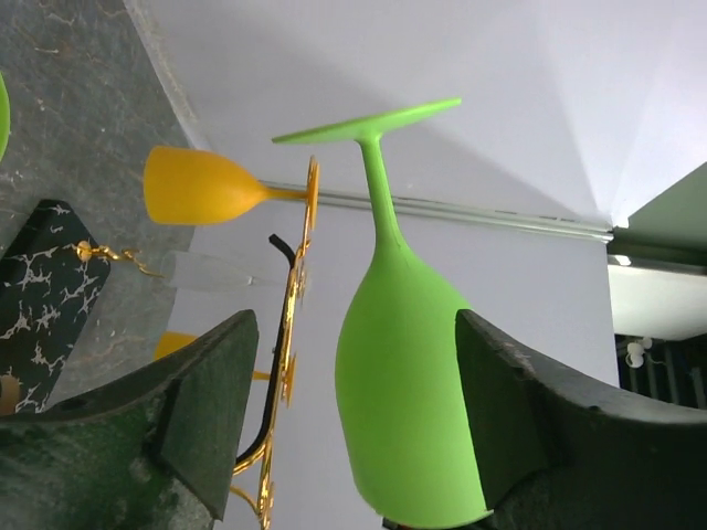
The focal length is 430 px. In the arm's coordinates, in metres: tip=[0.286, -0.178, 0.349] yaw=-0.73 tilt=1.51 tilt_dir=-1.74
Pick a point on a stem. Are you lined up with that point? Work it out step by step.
Stem: pixel (389, 234)
Going straight down, the gripper lands: left of the picture
Offset right in the picture ≈ 0.023 m
Offset up in the picture ≈ -0.036 m
Picture right, in the arm's axes = (cos(yaw), sin(yaw)) = (cos(-0.73), sin(-0.73)) = (0.745, -0.667)
Picture up, in the arm's axes = (-sin(yaw), cos(yaw)) = (0.667, 0.745)
Move = offset right × picture right + offset up × picture up = 0.023 × (0.745, -0.667) + (-0.036) × (0.667, 0.745) = (-0.007, -0.042) m
Target = tip + move = (0.286, -0.178) + (-0.007, -0.042) = (0.279, -0.220) m
Length of the move = √((-0.007)² + (-0.042)²) = 0.043 m
Lined up (within 0.02 m)? 0.043 ≥ 0.02, so no
